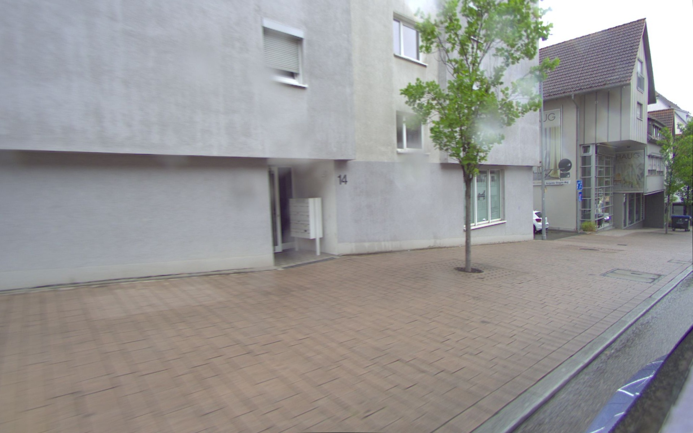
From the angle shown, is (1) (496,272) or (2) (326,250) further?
(2) (326,250)

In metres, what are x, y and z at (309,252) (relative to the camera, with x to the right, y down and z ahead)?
(-0.85, 1.01, 9.44)

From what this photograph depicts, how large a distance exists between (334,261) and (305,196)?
2373 millimetres

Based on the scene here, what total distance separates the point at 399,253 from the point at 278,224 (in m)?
3.43

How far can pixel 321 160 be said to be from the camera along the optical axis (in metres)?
9.43

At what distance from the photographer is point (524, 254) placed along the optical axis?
34.8 feet

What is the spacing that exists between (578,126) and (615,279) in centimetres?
2027

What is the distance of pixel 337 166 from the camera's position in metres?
9.06

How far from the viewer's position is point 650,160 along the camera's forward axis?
26.8m

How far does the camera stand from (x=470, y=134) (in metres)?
7.79

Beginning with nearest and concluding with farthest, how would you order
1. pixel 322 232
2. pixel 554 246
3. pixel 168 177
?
pixel 168 177
pixel 322 232
pixel 554 246

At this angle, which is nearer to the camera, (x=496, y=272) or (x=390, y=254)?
(x=496, y=272)

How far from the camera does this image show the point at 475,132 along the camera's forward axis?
7.48 m

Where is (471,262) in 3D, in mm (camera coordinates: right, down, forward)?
(3194, 1194, 8828)

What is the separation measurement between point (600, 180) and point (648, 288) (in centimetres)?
2150

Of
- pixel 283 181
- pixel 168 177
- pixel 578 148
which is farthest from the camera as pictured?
pixel 578 148

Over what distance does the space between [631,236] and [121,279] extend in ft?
81.7

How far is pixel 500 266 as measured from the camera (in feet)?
27.9

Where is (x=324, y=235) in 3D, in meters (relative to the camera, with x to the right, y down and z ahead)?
(-0.47, 0.58, 9.56)

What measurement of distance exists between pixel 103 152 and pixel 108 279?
1972 mm

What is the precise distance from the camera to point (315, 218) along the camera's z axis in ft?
30.1

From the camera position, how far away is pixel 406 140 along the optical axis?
1104cm
